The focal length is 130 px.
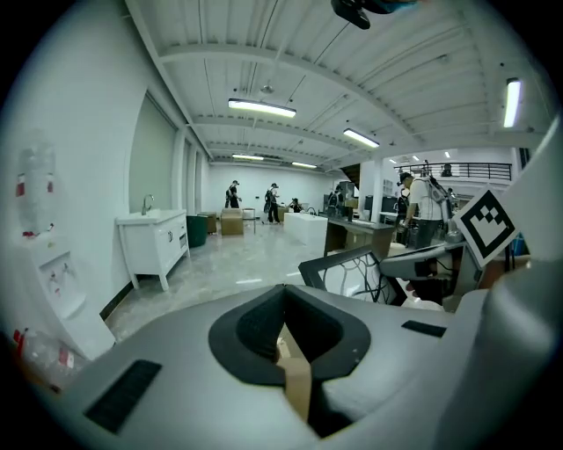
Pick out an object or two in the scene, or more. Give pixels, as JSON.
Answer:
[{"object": "white cabinet", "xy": [158, 243]}]

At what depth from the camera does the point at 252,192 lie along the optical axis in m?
5.112

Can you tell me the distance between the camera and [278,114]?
8.306 ft

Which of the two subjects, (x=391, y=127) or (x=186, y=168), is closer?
(x=391, y=127)

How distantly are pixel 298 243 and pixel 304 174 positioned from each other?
3308mm

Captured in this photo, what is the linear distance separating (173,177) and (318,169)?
5.112 metres

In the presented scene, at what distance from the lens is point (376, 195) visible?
13.276 ft

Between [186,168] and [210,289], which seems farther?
[186,168]

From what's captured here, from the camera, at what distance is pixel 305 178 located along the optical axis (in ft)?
17.516

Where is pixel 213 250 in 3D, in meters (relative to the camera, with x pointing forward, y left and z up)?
(2.375, 1.349, -0.569)

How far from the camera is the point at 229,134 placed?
3.399 metres

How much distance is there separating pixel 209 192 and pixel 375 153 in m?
6.350

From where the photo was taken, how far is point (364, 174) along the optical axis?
461.8 centimetres

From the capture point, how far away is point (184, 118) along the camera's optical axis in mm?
2123

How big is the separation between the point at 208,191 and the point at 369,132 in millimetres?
5801

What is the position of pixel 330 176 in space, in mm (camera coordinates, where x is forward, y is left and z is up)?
(5435, -2061, 1984)

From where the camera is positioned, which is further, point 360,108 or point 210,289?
point 360,108

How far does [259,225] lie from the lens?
5.006 meters
